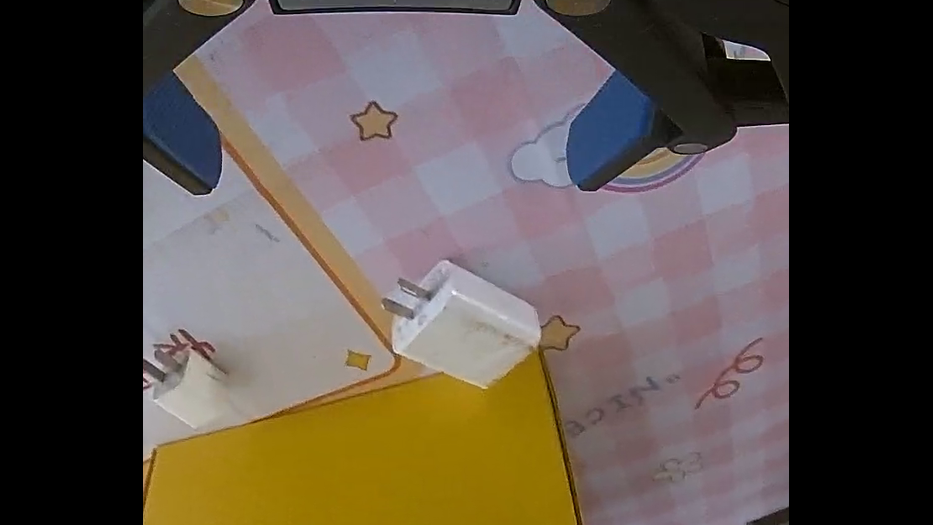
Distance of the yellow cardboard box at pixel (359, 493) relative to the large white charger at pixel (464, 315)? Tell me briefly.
approx 10.1 cm
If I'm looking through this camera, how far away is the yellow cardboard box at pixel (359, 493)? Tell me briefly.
About 27.7 cm.
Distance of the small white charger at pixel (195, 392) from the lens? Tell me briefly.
27.8 cm from the camera.
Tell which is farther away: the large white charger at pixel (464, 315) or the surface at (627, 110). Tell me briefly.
the large white charger at pixel (464, 315)
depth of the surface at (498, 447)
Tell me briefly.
Depth: 27.6 cm.
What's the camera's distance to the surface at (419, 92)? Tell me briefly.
22.0 cm from the camera.
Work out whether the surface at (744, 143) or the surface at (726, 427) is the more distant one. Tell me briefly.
The surface at (726, 427).
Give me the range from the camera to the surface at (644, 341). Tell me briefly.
Estimated at 32.2 cm.
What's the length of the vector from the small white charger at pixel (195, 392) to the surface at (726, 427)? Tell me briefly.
Estimated: 33.2 cm.
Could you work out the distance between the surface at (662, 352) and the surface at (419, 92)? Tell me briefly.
~19.7 cm
